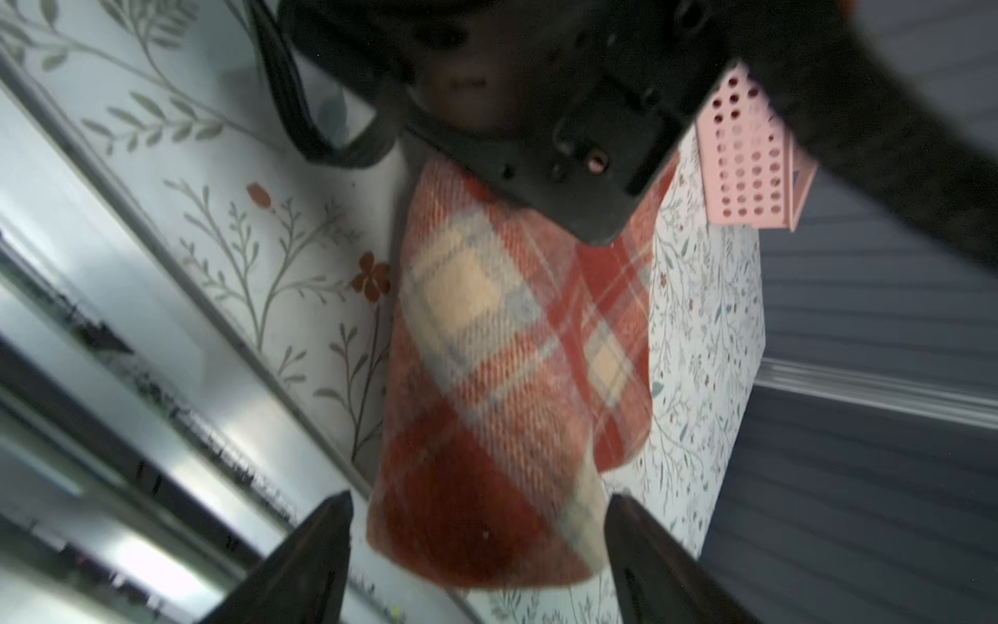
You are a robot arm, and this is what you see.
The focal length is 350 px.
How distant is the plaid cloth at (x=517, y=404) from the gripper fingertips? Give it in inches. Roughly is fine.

1

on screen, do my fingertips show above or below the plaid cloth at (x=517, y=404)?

below

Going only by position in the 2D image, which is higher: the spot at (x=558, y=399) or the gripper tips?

the spot at (x=558, y=399)

